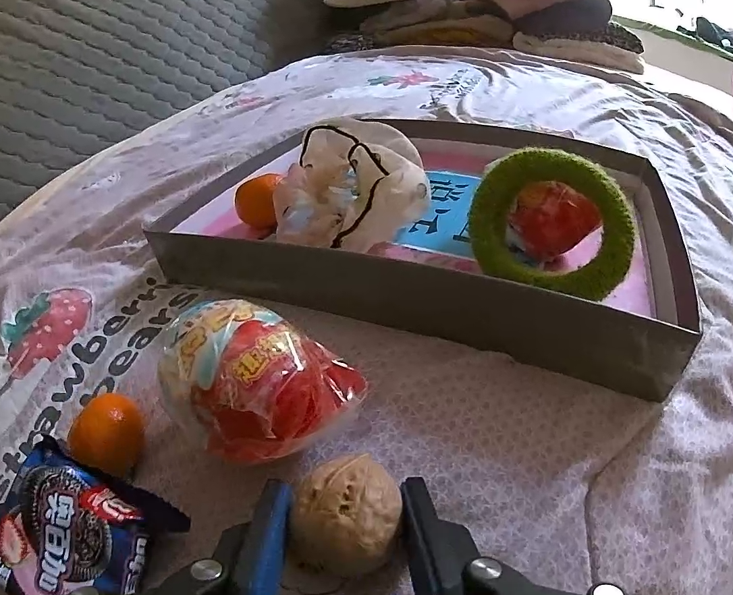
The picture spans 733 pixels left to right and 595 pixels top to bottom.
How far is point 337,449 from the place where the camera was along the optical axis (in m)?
0.14

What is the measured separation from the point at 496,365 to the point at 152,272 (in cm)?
23.1

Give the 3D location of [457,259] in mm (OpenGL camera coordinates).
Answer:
(48, 21, -216)

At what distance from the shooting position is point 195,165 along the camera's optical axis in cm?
42.7

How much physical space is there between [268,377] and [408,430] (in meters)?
0.06

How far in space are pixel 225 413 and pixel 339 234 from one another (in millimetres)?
106

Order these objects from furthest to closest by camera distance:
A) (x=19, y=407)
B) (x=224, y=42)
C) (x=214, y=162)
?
(x=224, y=42) > (x=214, y=162) > (x=19, y=407)

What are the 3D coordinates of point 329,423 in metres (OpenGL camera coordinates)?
(-0.011, -0.038, -0.122)

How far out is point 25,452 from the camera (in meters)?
0.15

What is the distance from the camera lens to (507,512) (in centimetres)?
11.0

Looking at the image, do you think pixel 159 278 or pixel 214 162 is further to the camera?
pixel 214 162

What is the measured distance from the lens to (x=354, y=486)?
0.10m

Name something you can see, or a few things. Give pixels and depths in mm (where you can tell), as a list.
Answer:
- grey quilted headboard (13, 81)
- white drawstring bag (358, 190): 225 mm
- plastic-wrapped egg toy (257, 384): 111 mm
- grey tray (420, 309): 174 mm
- tan walnut (345, 521): 91 mm
- green ring (555, 222)

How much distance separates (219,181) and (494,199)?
0.21 meters

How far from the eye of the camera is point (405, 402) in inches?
5.83

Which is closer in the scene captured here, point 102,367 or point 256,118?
point 102,367

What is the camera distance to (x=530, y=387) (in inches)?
5.83

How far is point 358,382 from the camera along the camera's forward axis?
0.438ft
